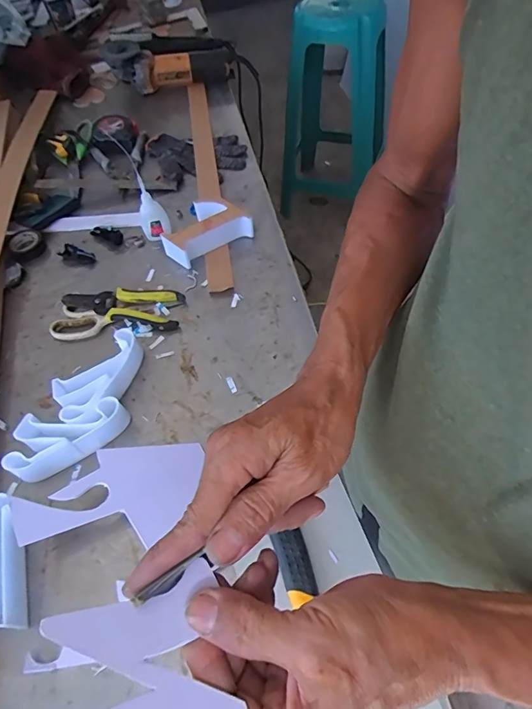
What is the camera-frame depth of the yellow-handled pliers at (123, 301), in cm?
64.9
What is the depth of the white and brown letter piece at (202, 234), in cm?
70.7
